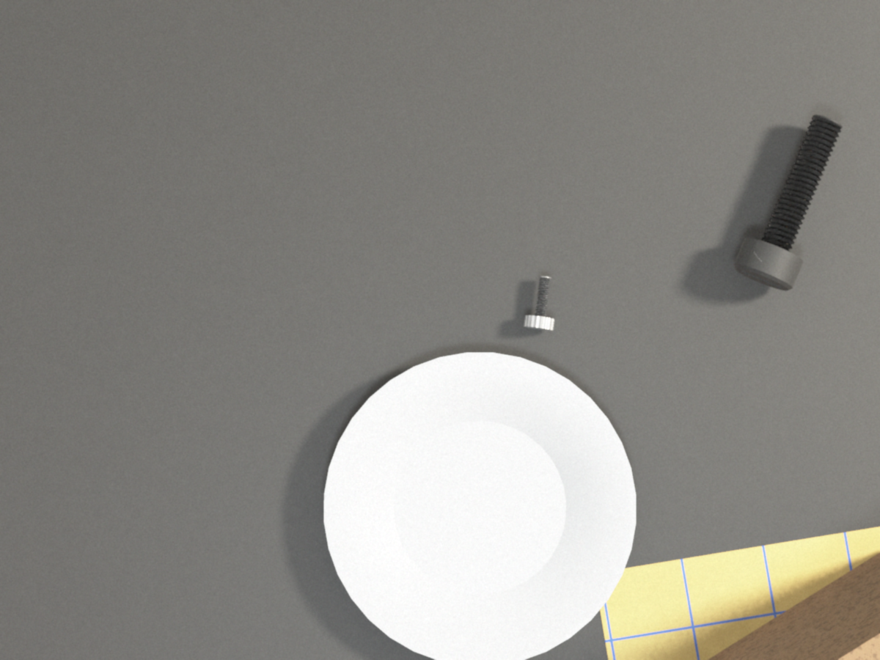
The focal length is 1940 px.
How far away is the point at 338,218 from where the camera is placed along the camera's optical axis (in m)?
0.956

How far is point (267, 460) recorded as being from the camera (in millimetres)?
949

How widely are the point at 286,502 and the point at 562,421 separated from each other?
140 mm

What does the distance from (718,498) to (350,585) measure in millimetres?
184

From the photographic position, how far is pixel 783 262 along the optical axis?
922 mm

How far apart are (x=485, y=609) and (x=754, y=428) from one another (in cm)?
15.8

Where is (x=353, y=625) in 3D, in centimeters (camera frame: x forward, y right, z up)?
(94.4, -4.2, -14.4)

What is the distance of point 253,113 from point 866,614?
14.99 inches

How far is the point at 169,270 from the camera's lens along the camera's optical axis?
0.955 meters

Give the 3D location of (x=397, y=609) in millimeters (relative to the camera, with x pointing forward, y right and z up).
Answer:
(931, -21, -134)

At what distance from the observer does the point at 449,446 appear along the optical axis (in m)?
0.944

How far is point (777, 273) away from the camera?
3.024ft

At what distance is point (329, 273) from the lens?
37.57 inches

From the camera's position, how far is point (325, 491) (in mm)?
931
